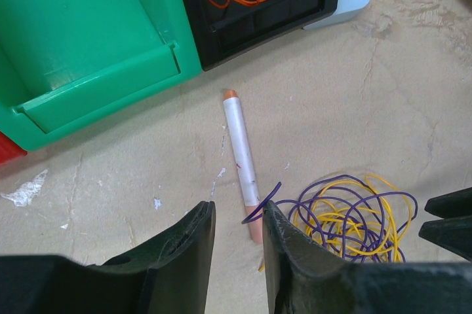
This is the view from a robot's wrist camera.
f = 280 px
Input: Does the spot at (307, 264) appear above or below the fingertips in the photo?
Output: below
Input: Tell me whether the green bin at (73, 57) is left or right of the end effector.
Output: left
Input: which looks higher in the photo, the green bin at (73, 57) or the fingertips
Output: the green bin at (73, 57)
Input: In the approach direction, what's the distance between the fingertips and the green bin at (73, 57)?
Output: 11.0 centimetres
